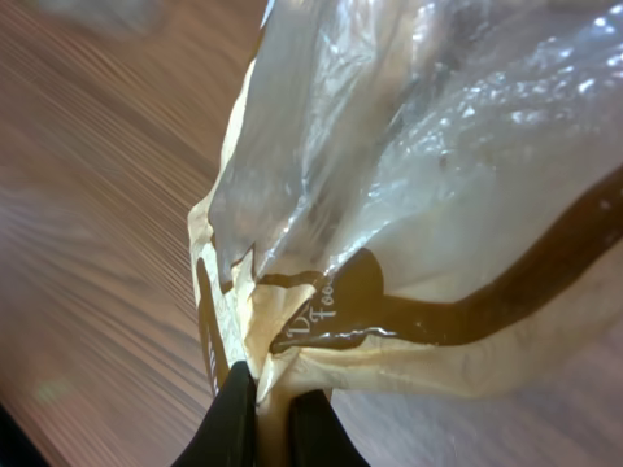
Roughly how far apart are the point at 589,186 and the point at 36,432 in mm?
415

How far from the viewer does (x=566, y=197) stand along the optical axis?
16.5 centimetres

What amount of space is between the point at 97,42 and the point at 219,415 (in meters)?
0.277

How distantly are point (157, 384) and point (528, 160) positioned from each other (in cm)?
24.6

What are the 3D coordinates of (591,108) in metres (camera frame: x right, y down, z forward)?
(0.102, -0.046, 0.159)

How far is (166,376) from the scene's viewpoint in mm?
265

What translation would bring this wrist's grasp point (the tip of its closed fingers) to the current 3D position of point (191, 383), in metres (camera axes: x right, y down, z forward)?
(-0.068, 0.059, 0.162)

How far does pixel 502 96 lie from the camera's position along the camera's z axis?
0.168 metres

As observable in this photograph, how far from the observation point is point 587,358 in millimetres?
170

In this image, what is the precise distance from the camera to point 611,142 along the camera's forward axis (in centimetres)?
15.8

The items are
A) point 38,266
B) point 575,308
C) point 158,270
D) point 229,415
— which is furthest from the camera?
point 38,266

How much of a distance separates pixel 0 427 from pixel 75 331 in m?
0.134

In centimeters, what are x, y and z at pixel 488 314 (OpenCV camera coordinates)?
(7.2, 3.3, 17.7)

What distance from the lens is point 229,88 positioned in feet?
0.739

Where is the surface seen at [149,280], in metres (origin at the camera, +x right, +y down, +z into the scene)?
(-0.103, 0.030, 0.263)

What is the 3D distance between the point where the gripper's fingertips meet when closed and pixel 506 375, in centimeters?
12.5

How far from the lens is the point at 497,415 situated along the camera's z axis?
0.186 meters

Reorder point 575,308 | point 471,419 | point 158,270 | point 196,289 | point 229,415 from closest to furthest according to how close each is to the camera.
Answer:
point 229,415
point 575,308
point 471,419
point 196,289
point 158,270

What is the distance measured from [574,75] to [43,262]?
345 mm

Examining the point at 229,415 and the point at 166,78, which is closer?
the point at 229,415

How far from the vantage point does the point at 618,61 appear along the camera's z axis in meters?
0.156

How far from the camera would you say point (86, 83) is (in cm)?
27.1

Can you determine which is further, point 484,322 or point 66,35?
point 66,35

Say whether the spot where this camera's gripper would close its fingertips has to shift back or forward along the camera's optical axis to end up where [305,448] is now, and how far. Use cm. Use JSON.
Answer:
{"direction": "back", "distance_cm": 3.4}

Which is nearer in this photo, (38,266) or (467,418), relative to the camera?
(467,418)

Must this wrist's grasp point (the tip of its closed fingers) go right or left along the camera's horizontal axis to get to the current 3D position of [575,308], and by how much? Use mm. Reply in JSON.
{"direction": "right", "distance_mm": 108}

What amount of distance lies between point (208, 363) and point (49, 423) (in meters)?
0.191
